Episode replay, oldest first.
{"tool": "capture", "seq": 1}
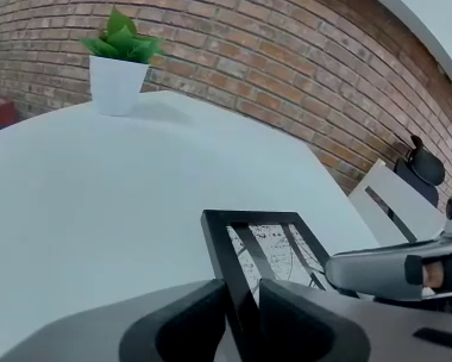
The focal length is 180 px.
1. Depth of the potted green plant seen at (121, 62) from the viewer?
Around 9.0 in
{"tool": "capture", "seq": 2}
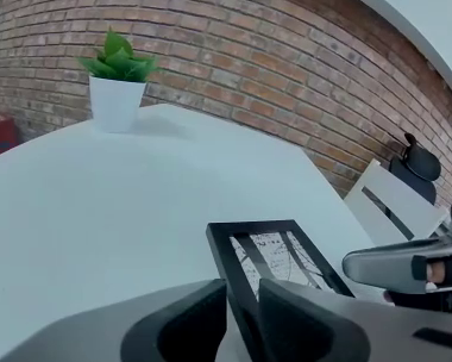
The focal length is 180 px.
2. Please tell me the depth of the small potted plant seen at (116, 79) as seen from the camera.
Around 10.4 in
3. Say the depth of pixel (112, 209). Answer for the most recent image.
Around 6.6 in
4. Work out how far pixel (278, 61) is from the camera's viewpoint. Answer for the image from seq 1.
Around 22.6 in
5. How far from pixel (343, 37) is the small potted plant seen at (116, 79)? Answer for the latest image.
Around 30.9 in
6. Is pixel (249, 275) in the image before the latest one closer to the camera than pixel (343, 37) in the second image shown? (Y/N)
Y
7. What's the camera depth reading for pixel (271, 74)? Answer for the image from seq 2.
Around 24.1 in
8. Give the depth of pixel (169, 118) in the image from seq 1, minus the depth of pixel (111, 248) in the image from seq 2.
9.6 in
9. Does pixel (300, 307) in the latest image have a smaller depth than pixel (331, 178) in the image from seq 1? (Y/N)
Y
